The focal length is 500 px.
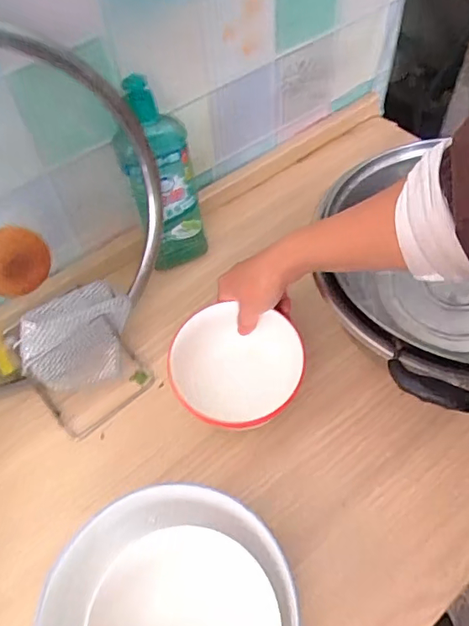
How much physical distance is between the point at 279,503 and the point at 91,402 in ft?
0.684

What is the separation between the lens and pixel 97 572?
34.9 centimetres

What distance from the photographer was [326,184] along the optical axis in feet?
2.324

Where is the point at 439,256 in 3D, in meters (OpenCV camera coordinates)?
(0.132, -0.037, 0.320)

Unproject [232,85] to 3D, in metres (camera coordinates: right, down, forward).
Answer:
(-0.002, -0.254, 0.556)

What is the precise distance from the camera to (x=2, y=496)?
45.3 centimetres

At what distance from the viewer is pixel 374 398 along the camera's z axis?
0.498m

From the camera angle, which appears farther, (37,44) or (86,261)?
(86,261)

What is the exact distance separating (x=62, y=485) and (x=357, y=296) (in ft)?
1.081

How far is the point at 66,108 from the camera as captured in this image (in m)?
0.427

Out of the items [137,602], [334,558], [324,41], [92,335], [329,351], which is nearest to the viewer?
[137,602]

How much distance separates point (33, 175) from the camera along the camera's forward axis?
1.560 feet

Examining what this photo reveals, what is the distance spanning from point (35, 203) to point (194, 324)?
20.2 centimetres

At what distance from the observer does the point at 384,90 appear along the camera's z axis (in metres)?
0.739

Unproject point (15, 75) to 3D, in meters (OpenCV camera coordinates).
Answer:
(-0.171, -0.186, 0.388)

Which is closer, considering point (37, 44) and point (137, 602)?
point (137, 602)

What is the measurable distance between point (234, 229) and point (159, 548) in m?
0.386

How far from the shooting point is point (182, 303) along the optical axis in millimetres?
577

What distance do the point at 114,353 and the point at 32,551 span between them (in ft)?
0.616

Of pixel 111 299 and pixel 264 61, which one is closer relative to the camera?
pixel 111 299

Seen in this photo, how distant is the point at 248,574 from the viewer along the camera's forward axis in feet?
1.164

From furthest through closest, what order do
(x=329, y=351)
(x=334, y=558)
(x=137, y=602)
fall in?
(x=329, y=351)
(x=334, y=558)
(x=137, y=602)

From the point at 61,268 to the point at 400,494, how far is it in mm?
418
